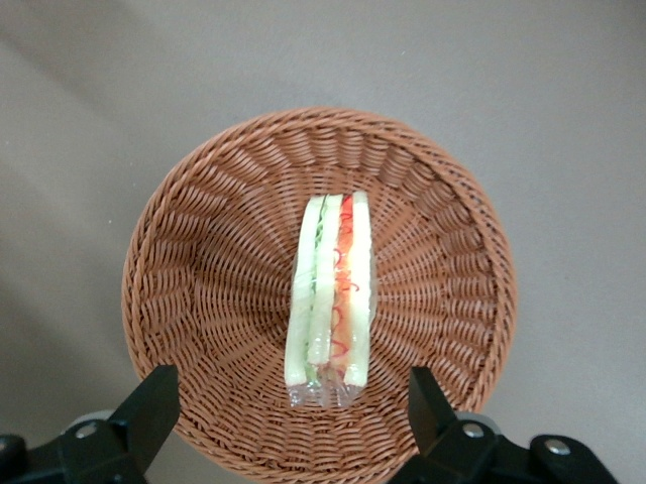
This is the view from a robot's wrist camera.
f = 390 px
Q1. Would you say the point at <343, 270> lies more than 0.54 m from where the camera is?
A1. no

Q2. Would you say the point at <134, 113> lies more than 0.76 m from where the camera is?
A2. no

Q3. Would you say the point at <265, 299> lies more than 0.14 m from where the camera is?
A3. yes

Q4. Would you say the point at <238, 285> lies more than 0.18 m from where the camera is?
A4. yes

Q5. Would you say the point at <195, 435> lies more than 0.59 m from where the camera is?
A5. no

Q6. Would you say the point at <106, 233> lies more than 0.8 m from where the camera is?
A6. no

